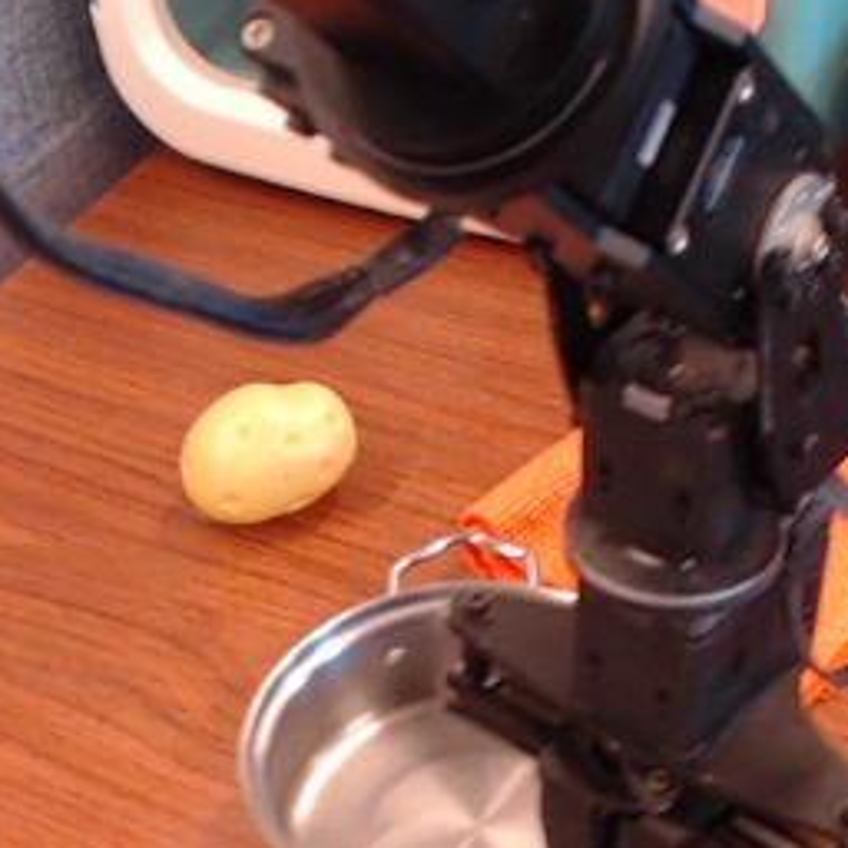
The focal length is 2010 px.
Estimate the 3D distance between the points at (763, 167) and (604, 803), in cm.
14.9
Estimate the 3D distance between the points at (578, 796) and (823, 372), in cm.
10.5
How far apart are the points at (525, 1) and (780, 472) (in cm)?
12.2
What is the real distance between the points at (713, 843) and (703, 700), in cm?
3.3
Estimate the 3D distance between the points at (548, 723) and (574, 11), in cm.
20.5
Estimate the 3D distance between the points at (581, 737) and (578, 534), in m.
0.057
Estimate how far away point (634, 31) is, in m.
0.235
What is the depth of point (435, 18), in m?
0.220
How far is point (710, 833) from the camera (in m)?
0.389
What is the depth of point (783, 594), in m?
0.380
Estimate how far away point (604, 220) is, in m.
0.274
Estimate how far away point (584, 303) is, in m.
0.317
